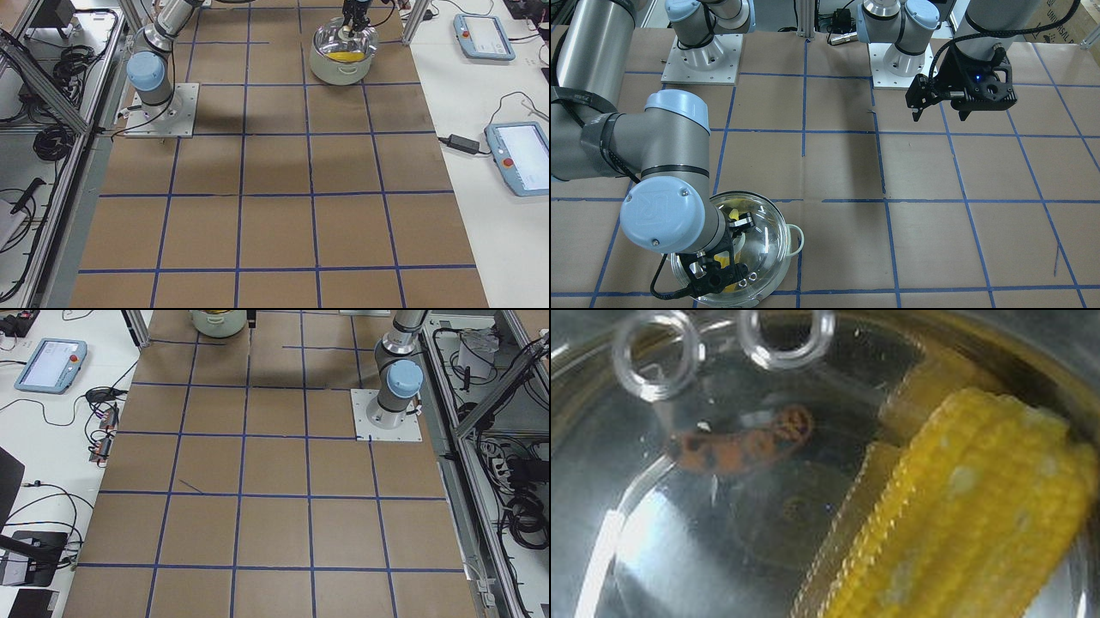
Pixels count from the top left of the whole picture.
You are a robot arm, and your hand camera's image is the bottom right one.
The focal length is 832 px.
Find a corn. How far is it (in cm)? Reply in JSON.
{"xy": [954, 561], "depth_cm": 22.1}
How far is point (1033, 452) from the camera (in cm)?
21.0
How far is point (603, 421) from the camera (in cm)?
25.3
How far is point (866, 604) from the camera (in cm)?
23.3
